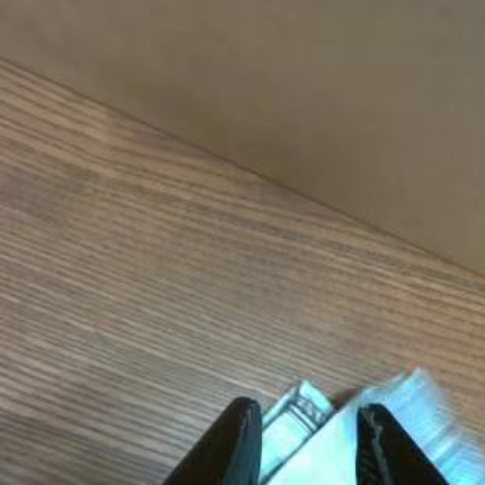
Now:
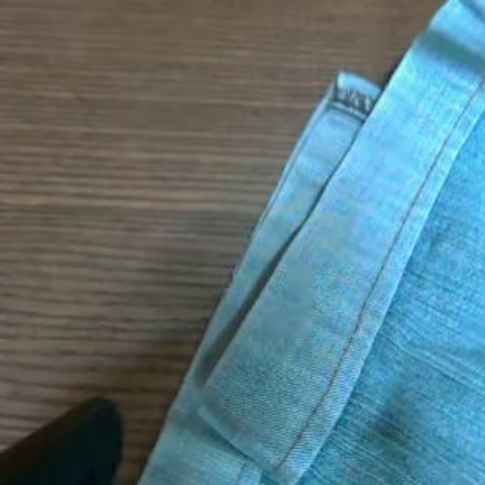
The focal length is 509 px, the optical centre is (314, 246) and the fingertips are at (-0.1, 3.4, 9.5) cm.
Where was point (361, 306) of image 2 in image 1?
out of view
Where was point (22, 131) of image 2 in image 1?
[41, 348]
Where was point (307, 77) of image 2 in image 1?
[278, 371]
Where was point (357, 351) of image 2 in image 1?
out of view
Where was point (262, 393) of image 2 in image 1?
out of view
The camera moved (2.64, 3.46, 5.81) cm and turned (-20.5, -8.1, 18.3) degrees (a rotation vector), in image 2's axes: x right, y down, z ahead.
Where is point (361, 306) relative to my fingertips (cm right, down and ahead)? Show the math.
Same point in image 1: out of view, so can't triangulate
Depth ~ 17.1 cm
Right of the camera = (x - centre x) * depth / focal length = (361 - 314) * 17.1 / 509 = 1.6 cm
Down from the camera = (y - centre y) * depth / focal length = (306 - 246) * 17.1 / 509 = 2.0 cm
From the fingertips = (right, down, depth) - fingertips = (1.6, 2.0, 17.1) - (-0.1, 3.4, 9.5) = (1.7, -1.4, 7.6) cm
If I closed now, would that point be between the fingertips? no
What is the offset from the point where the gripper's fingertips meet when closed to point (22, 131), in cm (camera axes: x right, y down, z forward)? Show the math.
Same point in image 1: (41, 348)
Lens distortion: small
Without the rotation = (41, 348) rotated by (20.5, 8.1, -18.3) degrees = (147, 229)
Disparity in x = 147 - 22 = 125 px
Pixels from centre = 147 - 314 = -167 px
Depth = (focal length * move right - pixels from centre * move ahead) / disparity = (509 * 2.64 - (-167) * 5.81) / 125 = (1343.76 - (-970.27)) / 125 = 2314.03 / 125 = 18.5 cm
Right of the camera = (x - centre x) * depth / focal length = (22 - 314) * 18.5 / 509 = -10.6 cm
Down from the camera = (y - centre y) * depth / focal length = (131 - 246) * 18.5 / 509 = -4.2 cm
From the fingertips = (right, down, depth) - fingertips = (-10.6, -4.2, 18.5) - (-0.1, 3.4, 9.5) = (-10.5, -7.6, 9.0) cm
If I closed now, would that point be between the fingertips? no
